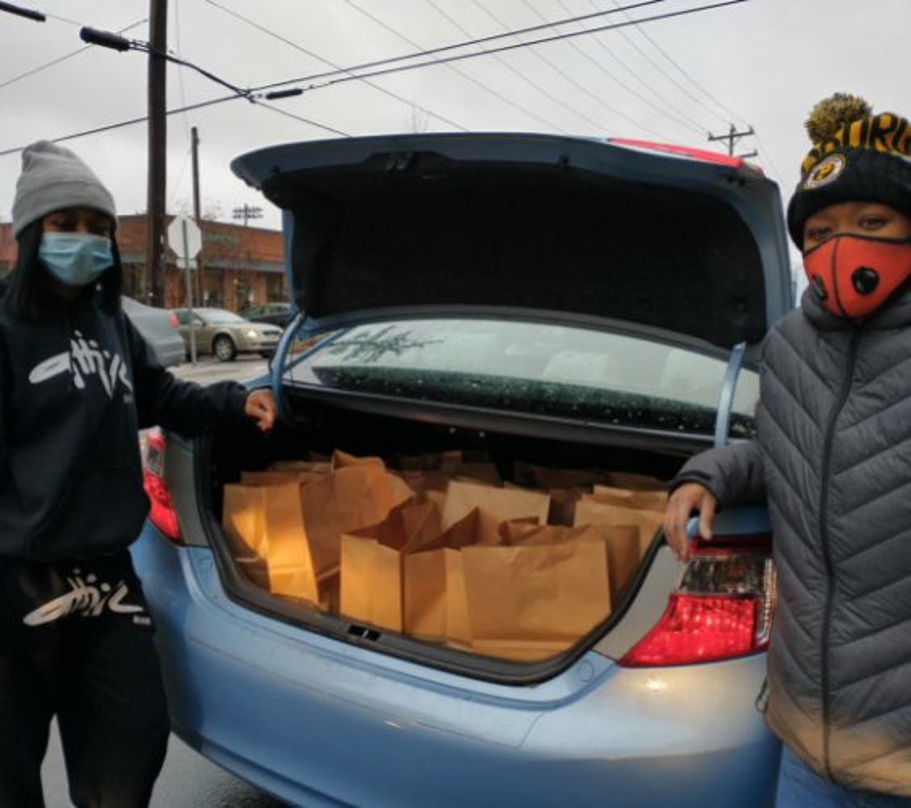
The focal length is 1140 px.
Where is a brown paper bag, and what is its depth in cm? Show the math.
Location: (535, 597)
Edges: (469, 611), (606, 580)
Size in pixels = √((606 - 469)² + (611 - 580)²) = 140 px
Physical size ≈ 25.8 cm
Depth = focal length · physical size / size in pixels = 1140 · 25.8 / 140 = 210.1 cm
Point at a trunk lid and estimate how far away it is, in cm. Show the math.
Location: (528, 231)
Edges: (233, 168), (785, 256)
Size in pixels = √((785 - 233)² + (256 - 168)²) = 559 px
Physical size ≈ 120.4 cm
Depth = focal length · physical size / size in pixels = 1140 · 120.4 / 559 = 245.5 cm
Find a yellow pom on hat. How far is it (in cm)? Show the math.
Location: (835, 115)
Edges: (806, 130), (864, 101)
Size in pixels = √((864 - 806)² + (130 - 101)²) = 65 px
Physical size ≈ 10.7 cm
Depth = focal length · physical size / size in pixels = 1140 · 10.7 / 65 = 187.7 cm
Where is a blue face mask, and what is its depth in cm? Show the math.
Location: (75, 257)
Edges: (39, 251), (112, 262)
Size in pixels = √((112 - 39)² + (262 - 251)²) = 74 px
Physical size ≈ 13.7 cm
Depth = focal length · physical size / size in pixels = 1140 · 13.7 / 74 = 211.1 cm
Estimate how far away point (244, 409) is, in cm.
248.2
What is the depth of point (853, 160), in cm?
166.3
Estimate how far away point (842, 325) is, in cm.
168.2
